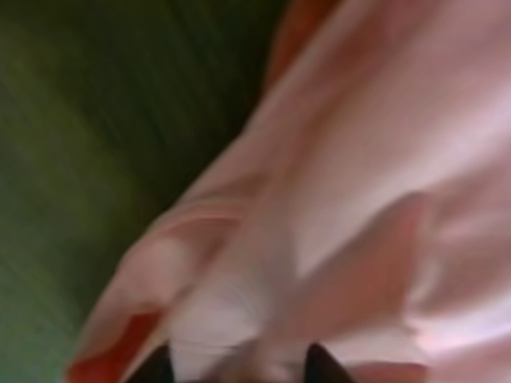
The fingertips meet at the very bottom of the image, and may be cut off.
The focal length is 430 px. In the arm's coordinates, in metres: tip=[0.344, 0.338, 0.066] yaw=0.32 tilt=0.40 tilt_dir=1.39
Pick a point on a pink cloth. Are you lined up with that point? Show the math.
Pink cloth: pixel (510, 197)
Spot straight below the gripper: (201, 280)
Error right in the image: about 0.075 m
Error up in the image: about 0.037 m
Image right, in the arm's axes = (cos(yaw), sin(yaw)) = (cos(0.32), sin(0.32)) = (0.949, 0.315)
Image up, in the arm's axes = (-sin(yaw), cos(yaw)) = (-0.315, 0.949)
Move = error right * image right + error up * image up = 0.075 * (0.949, 0.315) + 0.037 * (-0.315, 0.949) = (0.060, 0.059) m
Target = tip + move = (0.344, 0.338) + (0.060, 0.059) = (0.404, 0.397) m
Length of the move = sqrt(0.060^2 + 0.059^2) = 0.084 m
Lined up (within 0.02 m)? 0.084 >= 0.02, so no
